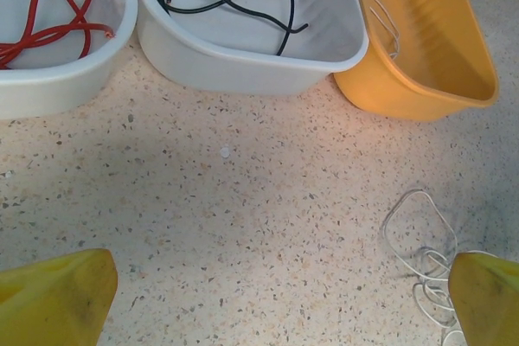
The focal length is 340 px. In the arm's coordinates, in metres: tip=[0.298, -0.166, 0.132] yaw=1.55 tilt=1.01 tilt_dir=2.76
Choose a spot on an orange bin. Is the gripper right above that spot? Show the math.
Orange bin: at (441, 73)
Spot straight below the gripper: (178, 285)
Offset right in the image ≈ 0.245 m
Offset up in the image ≈ 0.215 m
Image right, in the arm's axes = (cos(yaw), sin(yaw)) = (cos(1.55), sin(1.55)) = (0.021, 1.000)
Image up, in the arm's axes = (-sin(yaw), cos(yaw)) = (-1.000, 0.021)
Move = offset right × image right + offset up × image up = 0.245 × (0.021, 1.000) + 0.215 × (-1.000, 0.021) = (-0.210, 0.250) m
Goal = tip + move = (0.298, -0.166) + (-0.210, 0.250) = (0.088, 0.084) m
Distance to move = √((-0.210)² + 0.250²) = 0.326 m
Lined up (within 0.02 m)? 0.326 ≥ 0.02, so no
